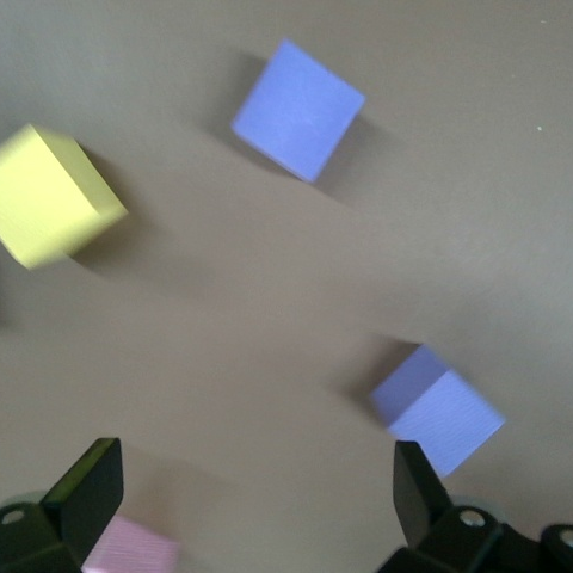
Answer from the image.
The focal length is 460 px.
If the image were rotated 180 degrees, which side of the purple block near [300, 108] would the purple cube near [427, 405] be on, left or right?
Left.

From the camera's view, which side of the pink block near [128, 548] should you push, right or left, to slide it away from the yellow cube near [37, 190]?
Left.

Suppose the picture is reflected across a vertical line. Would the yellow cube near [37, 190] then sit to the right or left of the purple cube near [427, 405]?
Right.

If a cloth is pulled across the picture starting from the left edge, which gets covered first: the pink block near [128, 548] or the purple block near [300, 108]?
The pink block.

